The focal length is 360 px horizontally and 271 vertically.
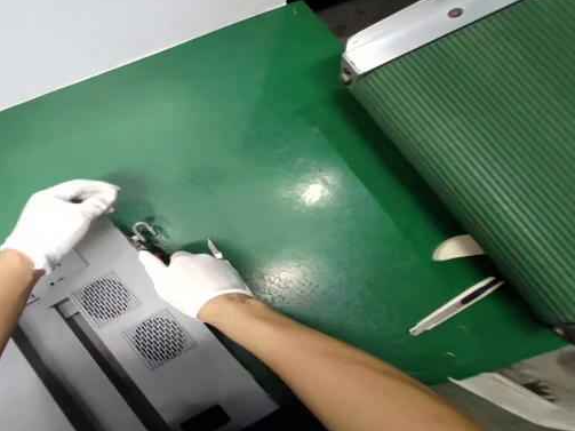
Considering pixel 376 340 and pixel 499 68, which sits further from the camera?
pixel 376 340

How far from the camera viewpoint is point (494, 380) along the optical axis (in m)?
0.744

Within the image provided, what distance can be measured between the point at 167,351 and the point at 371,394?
0.236 m

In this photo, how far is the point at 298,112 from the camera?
568mm

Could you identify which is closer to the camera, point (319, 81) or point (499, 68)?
point (499, 68)

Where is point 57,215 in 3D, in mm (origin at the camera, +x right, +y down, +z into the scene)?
(-220, 1, 309)

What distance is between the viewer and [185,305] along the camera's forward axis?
15.19 inches

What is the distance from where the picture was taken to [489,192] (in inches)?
18.19

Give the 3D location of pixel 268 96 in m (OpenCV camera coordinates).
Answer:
(-0.031, -0.245, 0.572)

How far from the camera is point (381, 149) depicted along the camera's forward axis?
0.580 meters

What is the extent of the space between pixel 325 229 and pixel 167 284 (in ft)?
0.802

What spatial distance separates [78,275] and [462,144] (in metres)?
0.497

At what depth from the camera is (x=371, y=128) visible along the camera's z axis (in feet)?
1.896

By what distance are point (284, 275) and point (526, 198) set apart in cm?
28.0

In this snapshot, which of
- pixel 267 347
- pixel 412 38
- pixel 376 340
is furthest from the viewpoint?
pixel 376 340

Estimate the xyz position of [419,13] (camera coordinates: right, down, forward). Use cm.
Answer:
(13.2, -28.1, 42.9)

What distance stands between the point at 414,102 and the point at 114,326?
19.60 inches

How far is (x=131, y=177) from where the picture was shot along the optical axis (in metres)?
0.507

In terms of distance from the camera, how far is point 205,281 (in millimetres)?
395

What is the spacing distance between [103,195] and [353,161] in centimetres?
36.4

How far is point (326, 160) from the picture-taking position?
56.3cm

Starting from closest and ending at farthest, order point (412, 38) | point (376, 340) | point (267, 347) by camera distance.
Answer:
point (267, 347)
point (412, 38)
point (376, 340)
